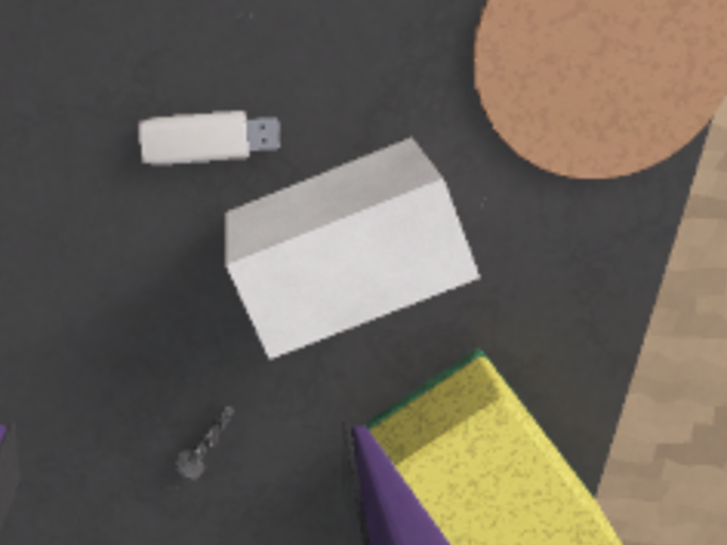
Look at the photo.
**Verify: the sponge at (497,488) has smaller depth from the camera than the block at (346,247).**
no

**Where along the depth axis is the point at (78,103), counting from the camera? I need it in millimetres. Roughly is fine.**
around 329 mm

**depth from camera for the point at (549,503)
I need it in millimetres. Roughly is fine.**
around 378 mm

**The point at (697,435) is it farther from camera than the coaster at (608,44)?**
yes

